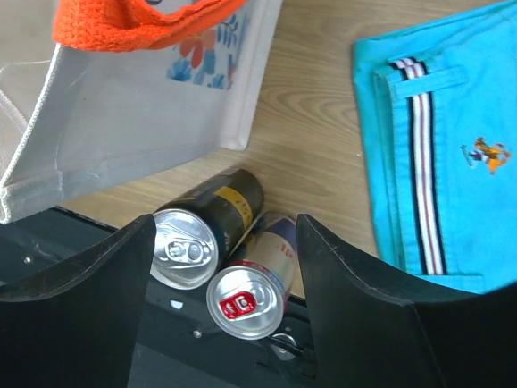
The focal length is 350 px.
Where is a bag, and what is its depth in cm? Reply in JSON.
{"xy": [94, 115], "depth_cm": 14.3}
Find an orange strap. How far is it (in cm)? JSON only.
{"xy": [105, 14], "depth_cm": 9.8}
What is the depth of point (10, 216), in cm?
11.2
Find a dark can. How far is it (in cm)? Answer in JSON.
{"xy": [203, 224], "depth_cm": 21.4}
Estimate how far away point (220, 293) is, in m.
0.230
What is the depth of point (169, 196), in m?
0.382
